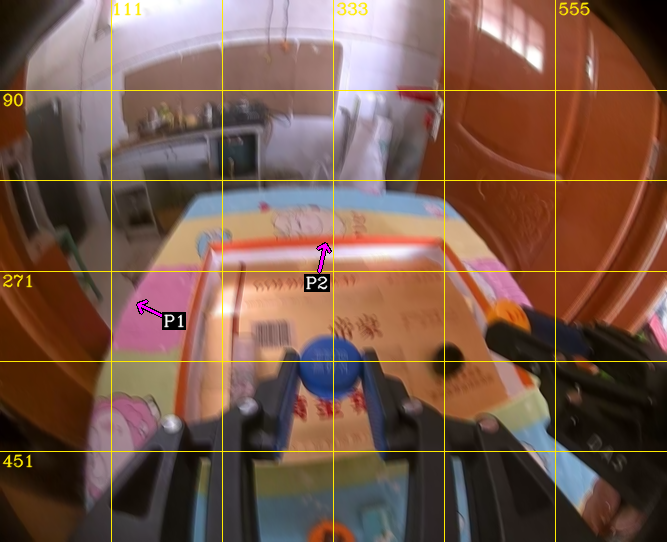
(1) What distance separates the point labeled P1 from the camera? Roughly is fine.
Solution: 231 millimeters
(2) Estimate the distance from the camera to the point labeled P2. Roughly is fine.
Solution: 297 millimeters
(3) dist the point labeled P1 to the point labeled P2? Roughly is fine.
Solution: 234 millimeters
